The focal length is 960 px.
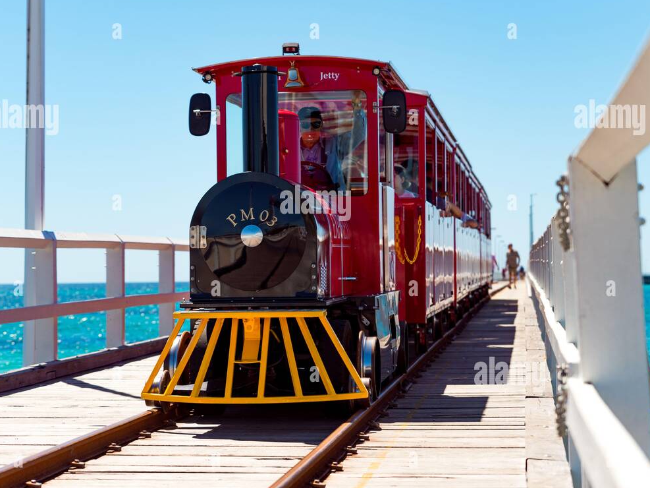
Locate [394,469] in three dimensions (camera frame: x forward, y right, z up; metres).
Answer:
(5.81, 0.42, -1.36)

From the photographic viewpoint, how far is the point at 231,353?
745 cm

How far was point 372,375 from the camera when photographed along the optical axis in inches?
312

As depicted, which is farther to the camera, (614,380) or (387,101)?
(387,101)

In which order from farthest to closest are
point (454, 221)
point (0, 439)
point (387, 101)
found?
point (454, 221), point (387, 101), point (0, 439)

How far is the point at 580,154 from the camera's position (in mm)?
3099

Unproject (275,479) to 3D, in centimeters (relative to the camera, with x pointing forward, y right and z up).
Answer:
(551, -28, -135)

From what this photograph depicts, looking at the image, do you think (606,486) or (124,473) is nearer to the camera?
(606,486)

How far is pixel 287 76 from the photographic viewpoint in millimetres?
8793

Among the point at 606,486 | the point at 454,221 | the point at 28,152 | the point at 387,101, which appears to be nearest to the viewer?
the point at 606,486

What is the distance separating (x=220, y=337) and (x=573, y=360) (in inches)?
196

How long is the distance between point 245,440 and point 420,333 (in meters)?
5.71

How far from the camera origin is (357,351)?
7.95 meters

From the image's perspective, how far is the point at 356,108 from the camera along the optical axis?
8.72 m

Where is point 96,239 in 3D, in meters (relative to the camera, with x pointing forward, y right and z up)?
(11.64, -2.79, 0.05)

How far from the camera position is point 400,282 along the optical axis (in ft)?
34.9

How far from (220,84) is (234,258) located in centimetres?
200

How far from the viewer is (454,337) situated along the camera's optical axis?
15.8 meters

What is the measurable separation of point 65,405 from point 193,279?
5.66ft

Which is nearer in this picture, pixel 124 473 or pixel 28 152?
pixel 124 473

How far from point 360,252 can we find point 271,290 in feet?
5.01

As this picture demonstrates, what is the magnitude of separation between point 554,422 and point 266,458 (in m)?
2.02

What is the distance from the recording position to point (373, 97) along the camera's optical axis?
8.72 metres
